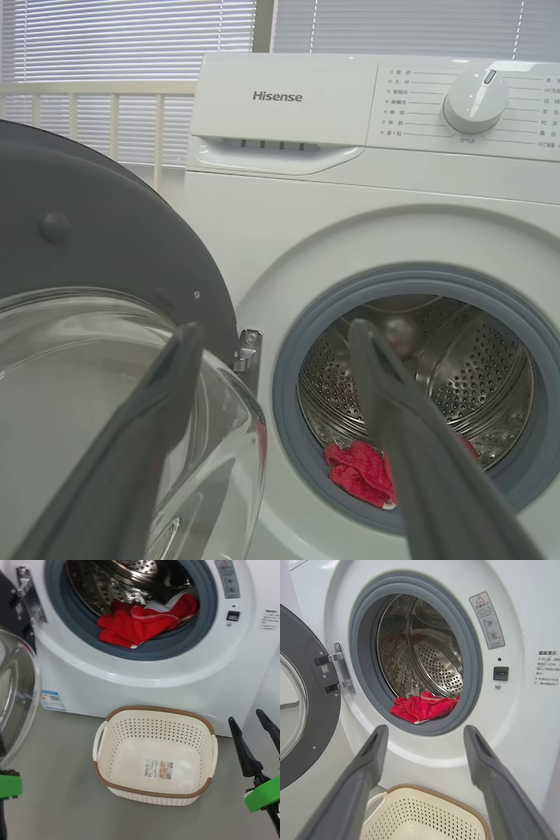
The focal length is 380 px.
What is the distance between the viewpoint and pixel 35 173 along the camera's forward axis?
0.596ft

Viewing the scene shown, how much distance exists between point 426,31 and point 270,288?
0.998 meters

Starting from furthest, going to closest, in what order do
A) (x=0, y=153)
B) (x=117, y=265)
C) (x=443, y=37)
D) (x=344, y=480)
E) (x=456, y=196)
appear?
(x=443, y=37)
(x=344, y=480)
(x=456, y=196)
(x=117, y=265)
(x=0, y=153)

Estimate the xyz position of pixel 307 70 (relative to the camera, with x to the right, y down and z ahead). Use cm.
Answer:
(2.9, -22.1, 39.4)

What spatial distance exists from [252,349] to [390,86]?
12.87 inches

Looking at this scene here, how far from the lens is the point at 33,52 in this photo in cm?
130.3

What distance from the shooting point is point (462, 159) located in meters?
0.369

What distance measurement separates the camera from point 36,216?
18.5 cm

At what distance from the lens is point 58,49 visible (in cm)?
127.9

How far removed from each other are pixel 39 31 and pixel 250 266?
4.853ft

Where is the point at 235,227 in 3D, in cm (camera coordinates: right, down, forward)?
(-5.1, -6.0, 42.9)

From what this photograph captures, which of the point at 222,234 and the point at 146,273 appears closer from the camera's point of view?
the point at 146,273

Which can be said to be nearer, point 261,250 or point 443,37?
point 261,250

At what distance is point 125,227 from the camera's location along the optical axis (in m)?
0.230

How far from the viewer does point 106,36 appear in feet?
4.043

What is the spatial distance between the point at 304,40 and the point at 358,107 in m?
0.896

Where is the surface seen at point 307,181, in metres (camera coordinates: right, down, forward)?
(0.029, -0.104, 0.403)

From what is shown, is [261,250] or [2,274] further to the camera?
[261,250]

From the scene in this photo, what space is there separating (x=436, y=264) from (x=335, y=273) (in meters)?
0.106

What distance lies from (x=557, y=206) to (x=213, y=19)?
118.9 centimetres

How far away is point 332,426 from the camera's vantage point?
0.546 metres

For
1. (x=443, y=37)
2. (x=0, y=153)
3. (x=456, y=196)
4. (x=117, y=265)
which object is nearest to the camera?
(x=0, y=153)

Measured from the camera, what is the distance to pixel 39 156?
182 millimetres
